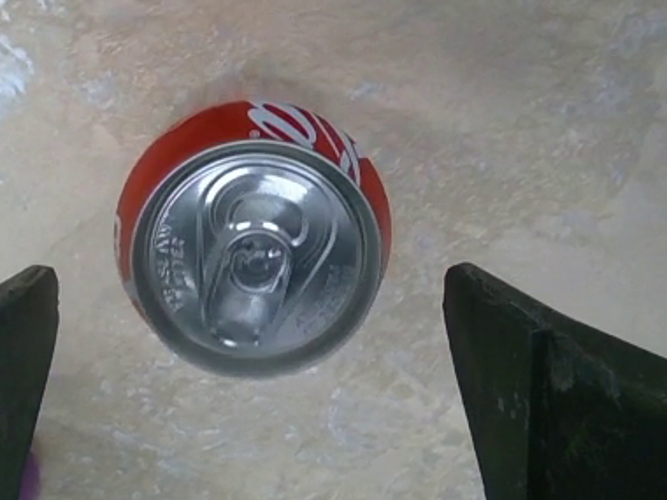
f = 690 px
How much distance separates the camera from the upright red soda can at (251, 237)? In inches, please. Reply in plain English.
The camera is separated from the upright red soda can at (251, 237) by 5.7 in.
